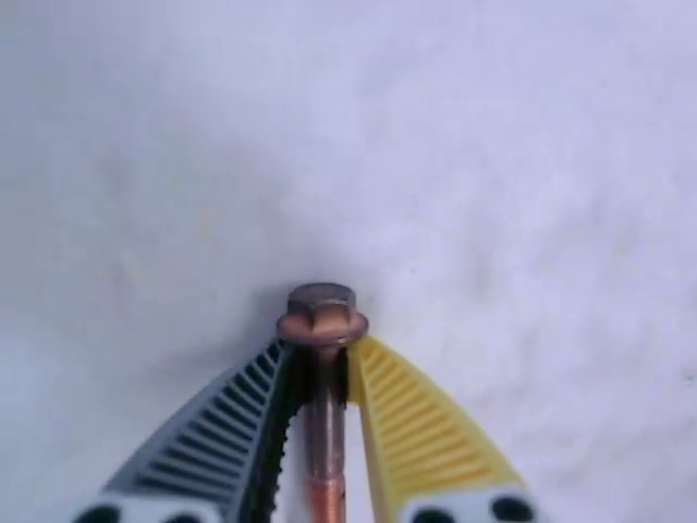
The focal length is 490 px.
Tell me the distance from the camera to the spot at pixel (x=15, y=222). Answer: ~0.109 meters.
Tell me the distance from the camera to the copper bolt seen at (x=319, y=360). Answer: ~0.110 meters.
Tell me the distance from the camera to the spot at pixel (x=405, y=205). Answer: ~0.117 meters.
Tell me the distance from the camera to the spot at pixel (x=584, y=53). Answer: ~0.117 meters.
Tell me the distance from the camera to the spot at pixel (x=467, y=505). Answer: ~0.075 meters.
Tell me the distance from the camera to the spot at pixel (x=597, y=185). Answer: ~0.122 meters.
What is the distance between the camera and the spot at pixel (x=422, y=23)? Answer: ~0.112 meters.
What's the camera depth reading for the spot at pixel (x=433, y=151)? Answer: ~0.116 meters.
